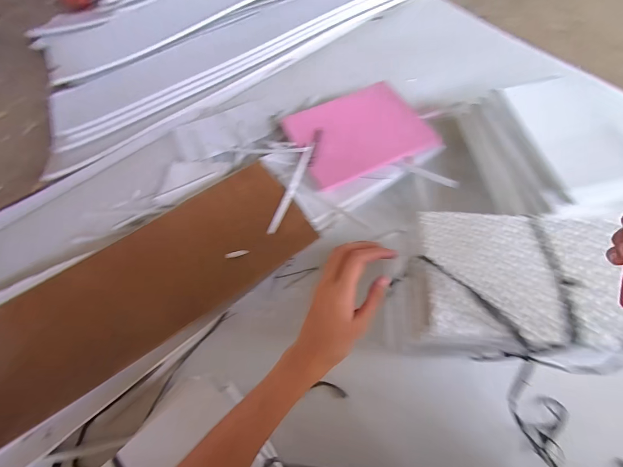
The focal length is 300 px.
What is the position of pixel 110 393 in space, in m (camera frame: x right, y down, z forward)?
(-0.321, 0.256, 0.482)

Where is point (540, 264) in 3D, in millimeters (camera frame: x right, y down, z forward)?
(264, 36, 347)

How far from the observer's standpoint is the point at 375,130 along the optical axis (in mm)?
653

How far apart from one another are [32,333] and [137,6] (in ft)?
3.727

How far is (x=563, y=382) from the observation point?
48.1 cm

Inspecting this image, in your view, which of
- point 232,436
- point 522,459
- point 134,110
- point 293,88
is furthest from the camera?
point 134,110

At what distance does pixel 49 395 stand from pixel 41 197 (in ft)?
1.631

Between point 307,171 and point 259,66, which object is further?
point 259,66

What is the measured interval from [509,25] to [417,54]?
1.574 feet

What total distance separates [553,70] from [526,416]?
2.465ft

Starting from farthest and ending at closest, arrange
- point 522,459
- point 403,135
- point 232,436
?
point 403,135 > point 522,459 > point 232,436

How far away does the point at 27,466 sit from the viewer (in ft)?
1.491

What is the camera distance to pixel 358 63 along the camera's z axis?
858 mm

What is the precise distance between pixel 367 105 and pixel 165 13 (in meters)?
0.976

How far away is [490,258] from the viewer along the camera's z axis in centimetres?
35.4

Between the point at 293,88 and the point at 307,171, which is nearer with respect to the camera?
the point at 307,171

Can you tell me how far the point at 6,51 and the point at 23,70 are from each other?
6.11 inches

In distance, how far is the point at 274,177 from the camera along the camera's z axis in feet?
2.059

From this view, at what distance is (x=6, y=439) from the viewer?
45.9 centimetres

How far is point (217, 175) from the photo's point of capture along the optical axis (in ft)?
2.215

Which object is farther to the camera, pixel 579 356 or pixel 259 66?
pixel 259 66

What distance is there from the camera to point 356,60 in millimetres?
860

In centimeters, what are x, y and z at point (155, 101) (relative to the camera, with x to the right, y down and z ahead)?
(-46.4, -39.1, 89.4)
